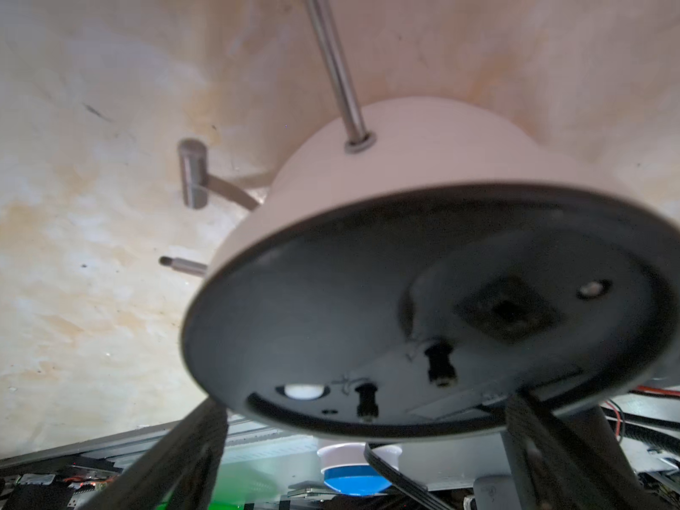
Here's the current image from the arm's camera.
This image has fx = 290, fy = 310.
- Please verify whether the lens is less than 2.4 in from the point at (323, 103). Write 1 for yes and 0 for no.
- 0
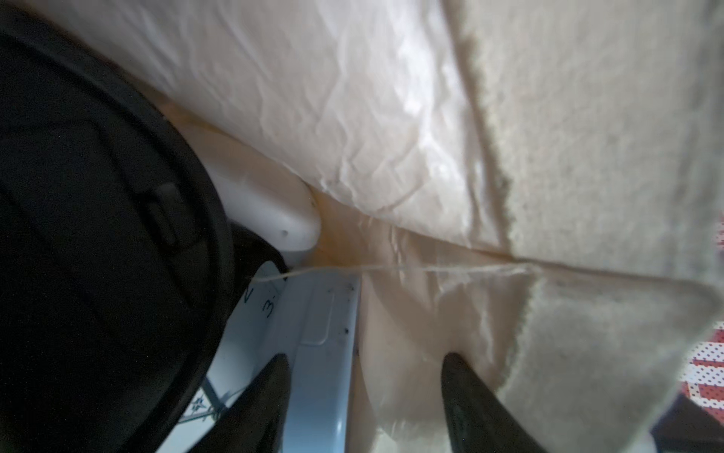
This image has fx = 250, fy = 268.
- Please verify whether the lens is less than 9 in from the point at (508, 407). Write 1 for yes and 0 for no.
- 1
